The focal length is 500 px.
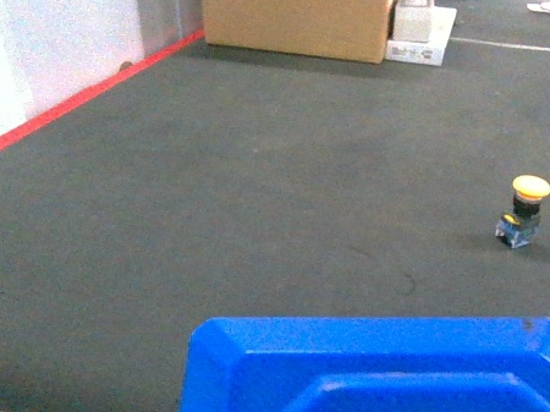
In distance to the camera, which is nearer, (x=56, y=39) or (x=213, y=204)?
(x=213, y=204)

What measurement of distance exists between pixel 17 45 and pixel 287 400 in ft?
3.127

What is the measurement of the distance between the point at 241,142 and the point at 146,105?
0.244 m

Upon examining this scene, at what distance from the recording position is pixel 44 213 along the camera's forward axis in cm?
63.1

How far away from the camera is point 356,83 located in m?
1.082

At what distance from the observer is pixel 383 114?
3.041ft

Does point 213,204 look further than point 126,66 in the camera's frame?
No

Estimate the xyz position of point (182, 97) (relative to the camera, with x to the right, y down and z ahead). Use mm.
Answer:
(-176, -207, 988)

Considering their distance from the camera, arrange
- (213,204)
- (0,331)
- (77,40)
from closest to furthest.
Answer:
1. (0,331)
2. (213,204)
3. (77,40)

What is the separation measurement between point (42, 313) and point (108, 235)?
0.131 m

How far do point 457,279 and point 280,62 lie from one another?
0.822 m

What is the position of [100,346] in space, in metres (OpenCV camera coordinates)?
(-0.155, 0.126, 0.442)

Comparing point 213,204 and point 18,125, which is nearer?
point 213,204

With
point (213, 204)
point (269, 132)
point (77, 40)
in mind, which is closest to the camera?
point (213, 204)

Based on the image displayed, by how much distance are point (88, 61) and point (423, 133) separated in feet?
2.216

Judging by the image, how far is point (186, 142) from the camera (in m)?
0.814

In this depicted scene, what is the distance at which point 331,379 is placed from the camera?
0.059 meters

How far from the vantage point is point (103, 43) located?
3.543 feet

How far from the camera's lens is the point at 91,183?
2.277 ft

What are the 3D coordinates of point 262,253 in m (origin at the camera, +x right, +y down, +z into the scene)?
(-0.014, 0.054, 0.551)

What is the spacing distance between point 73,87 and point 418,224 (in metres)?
0.744

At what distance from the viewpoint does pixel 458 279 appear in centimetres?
50.7

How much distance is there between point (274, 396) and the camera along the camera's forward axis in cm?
6.7
